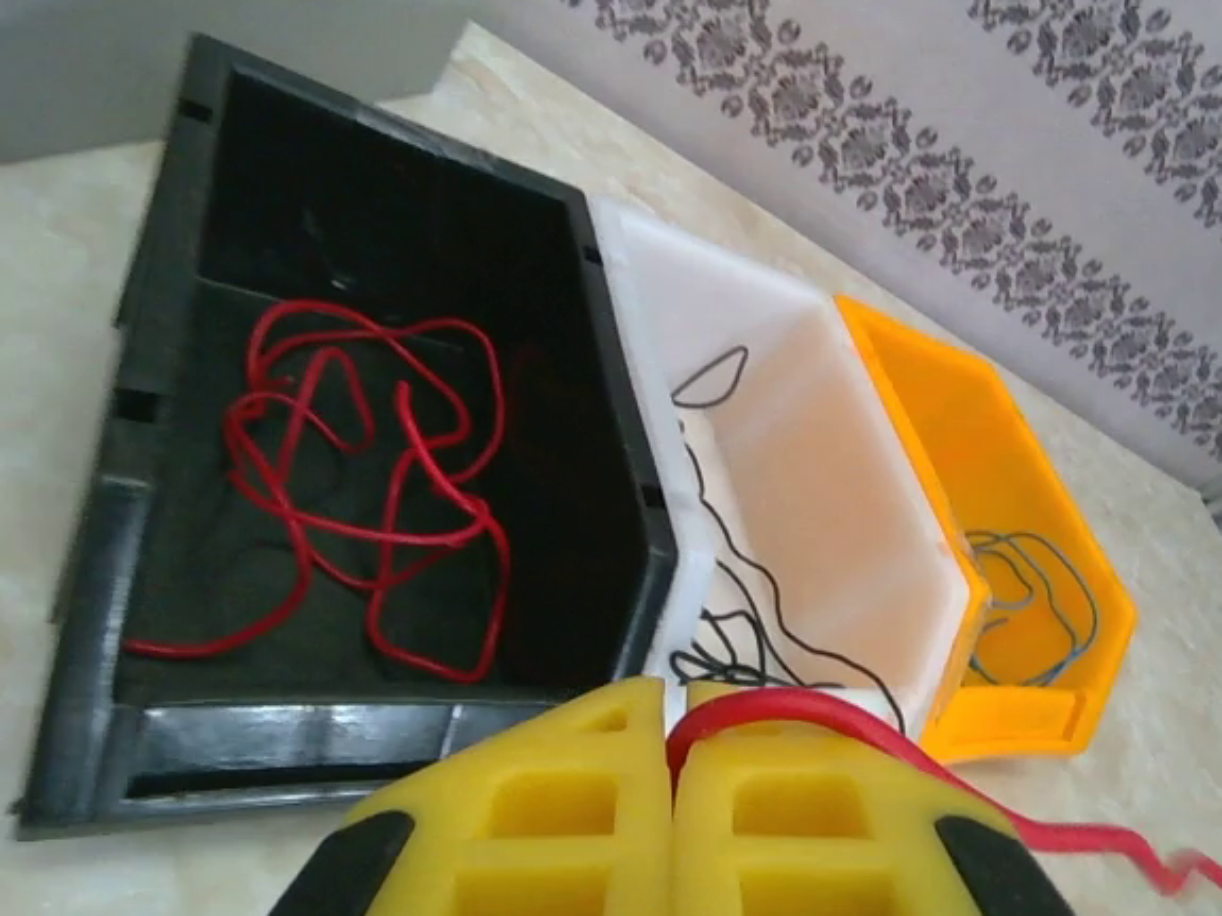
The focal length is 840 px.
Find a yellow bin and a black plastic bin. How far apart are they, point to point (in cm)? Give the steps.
Yellow bin: pixel (989, 479), depth ≈ 40.1 cm
Black plastic bin: pixel (294, 192), depth ≈ 24.5 cm
Difference across the image ≈ 28.1 cm
Depth difference = 40.1 − 24.5 = 15.6 cm
Straight-line distance = √(difference across the image² + depth difference²) = √(28.1² + 15.6²) = 32.1 cm
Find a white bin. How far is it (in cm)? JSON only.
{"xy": [810, 479], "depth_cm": 33.0}
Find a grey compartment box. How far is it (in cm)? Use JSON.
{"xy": [100, 5], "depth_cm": 22.7}
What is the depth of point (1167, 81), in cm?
52.5
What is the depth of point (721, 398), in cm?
35.9
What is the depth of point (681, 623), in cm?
20.5
